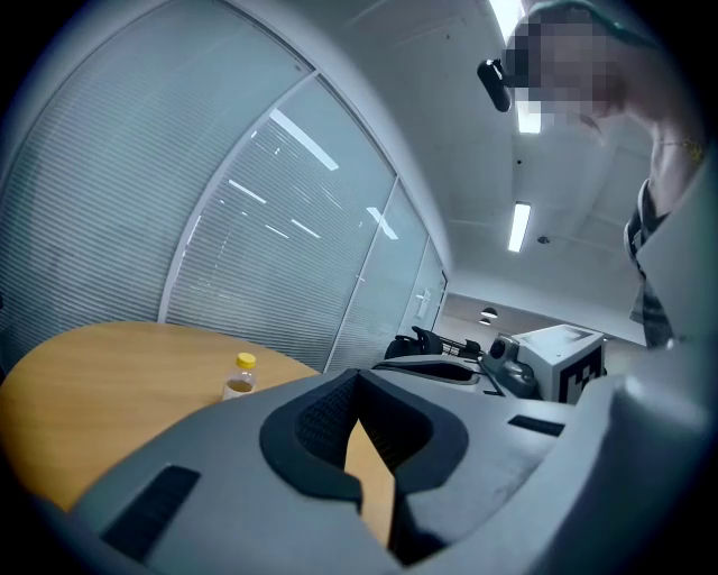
measured depth of the surface at (435, 349) - 0.8 metres
distance camera to the surface at (334, 211) - 1.1 metres
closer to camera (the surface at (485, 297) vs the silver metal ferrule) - Not found
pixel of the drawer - No drawer in view
can see the bottle - Yes
